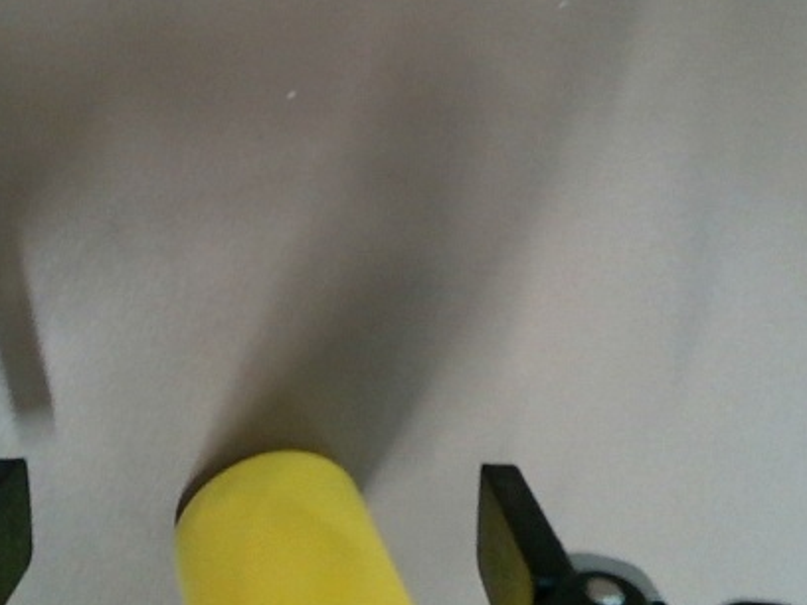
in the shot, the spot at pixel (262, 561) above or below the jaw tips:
below
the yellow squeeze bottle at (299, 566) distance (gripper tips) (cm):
2
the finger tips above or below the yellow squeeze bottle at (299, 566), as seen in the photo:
above
